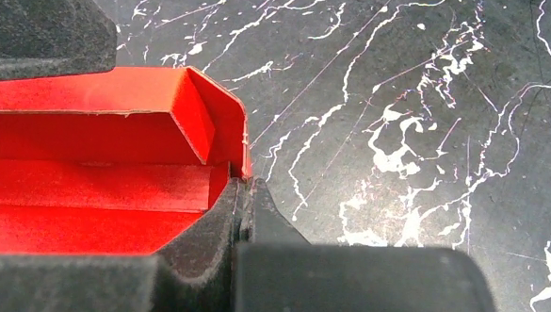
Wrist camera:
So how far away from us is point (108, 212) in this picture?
7.7 inches
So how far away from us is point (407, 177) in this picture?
8.6 inches
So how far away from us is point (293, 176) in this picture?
8.6 inches
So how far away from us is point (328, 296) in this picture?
1.3 inches
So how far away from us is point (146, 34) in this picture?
10.0 inches
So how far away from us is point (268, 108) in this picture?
9.2 inches
